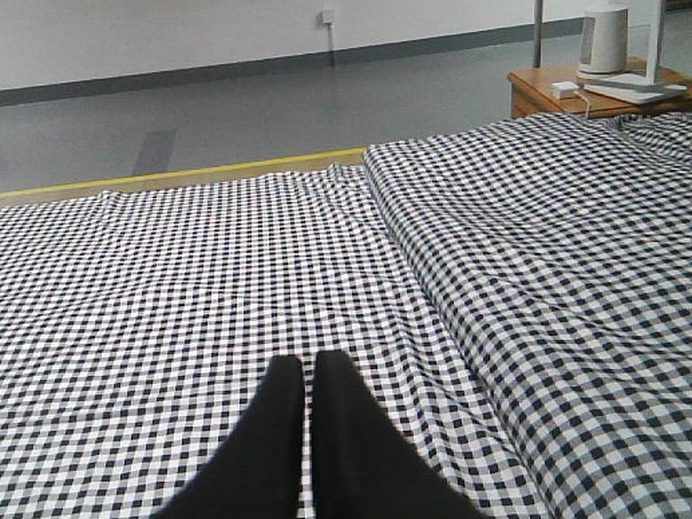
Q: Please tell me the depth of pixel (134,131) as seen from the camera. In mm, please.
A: 3602
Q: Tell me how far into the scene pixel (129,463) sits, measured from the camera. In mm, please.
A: 720
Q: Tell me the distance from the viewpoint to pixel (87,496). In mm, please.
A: 682
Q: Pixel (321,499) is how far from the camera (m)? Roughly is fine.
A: 0.10
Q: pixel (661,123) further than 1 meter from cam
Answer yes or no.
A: yes
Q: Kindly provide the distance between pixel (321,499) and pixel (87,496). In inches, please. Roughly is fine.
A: 26
